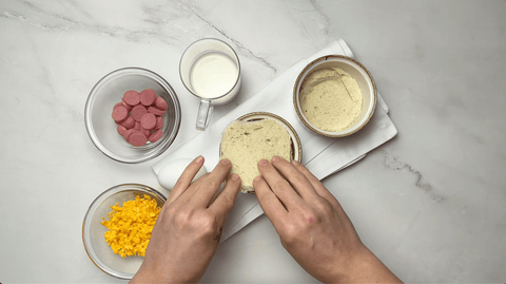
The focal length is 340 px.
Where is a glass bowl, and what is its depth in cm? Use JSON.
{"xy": [108, 124], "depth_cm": 47.8}
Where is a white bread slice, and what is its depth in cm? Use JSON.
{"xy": [253, 147], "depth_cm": 43.3}
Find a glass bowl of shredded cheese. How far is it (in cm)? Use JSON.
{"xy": [120, 228], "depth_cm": 44.1}
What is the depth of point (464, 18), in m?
0.49
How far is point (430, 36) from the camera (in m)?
0.49
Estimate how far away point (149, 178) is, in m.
0.48
